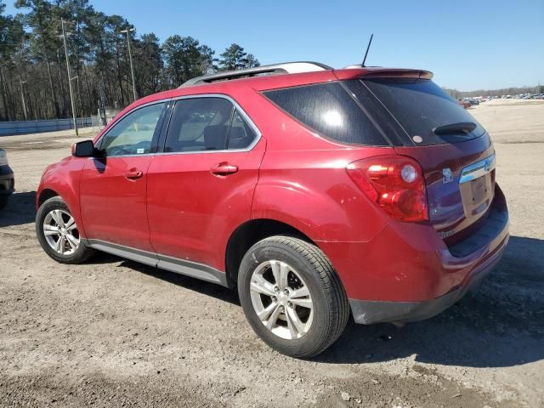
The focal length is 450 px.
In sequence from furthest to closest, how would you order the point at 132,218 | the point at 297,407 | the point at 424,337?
the point at 132,218, the point at 424,337, the point at 297,407

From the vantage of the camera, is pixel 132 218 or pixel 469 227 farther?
pixel 132 218

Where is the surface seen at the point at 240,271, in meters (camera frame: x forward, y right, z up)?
(3.07, -0.22, -0.46)

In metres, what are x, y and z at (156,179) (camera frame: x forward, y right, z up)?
(3.55, -0.91, 0.19)

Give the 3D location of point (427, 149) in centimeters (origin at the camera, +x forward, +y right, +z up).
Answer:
(256, 89, 31)

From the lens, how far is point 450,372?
107 inches

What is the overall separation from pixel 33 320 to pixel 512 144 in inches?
593

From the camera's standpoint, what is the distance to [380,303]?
2.53m

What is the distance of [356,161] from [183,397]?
1655mm

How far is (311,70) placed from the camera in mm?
2998

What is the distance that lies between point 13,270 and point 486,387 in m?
4.50

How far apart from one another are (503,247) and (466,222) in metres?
0.59

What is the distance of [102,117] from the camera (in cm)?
3981

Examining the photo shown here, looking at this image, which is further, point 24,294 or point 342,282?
point 24,294

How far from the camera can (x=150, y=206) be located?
363 cm

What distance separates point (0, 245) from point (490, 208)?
5.59 meters

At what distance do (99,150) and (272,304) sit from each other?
2.41 m

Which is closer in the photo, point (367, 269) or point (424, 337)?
point (367, 269)

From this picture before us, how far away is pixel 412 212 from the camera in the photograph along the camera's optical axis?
7.95ft

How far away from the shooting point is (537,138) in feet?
52.8

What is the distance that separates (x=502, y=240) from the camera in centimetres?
308

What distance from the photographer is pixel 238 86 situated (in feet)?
10.6

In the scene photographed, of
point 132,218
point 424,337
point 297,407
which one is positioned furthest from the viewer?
point 132,218
